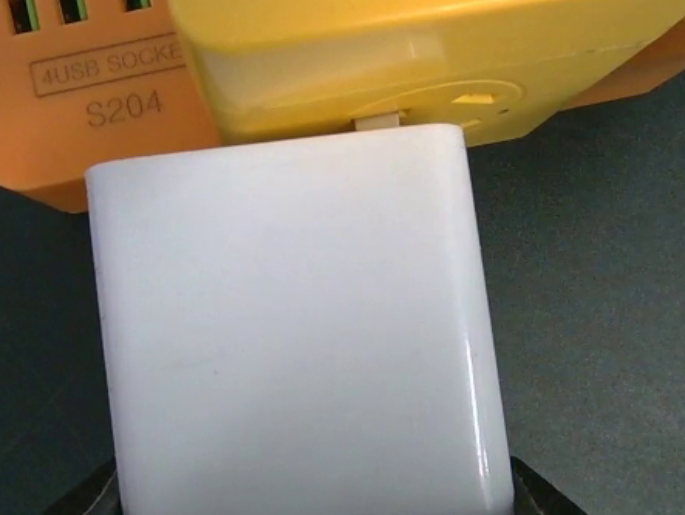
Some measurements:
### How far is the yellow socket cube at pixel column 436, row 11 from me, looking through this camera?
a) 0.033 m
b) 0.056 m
b) 0.056 m

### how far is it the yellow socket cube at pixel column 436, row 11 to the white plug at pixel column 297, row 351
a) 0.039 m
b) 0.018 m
a) 0.039 m

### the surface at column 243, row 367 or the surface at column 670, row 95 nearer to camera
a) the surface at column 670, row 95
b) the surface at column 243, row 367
b) the surface at column 243, row 367

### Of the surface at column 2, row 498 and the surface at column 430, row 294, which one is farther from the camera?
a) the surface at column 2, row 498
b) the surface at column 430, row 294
a) the surface at column 2, row 498

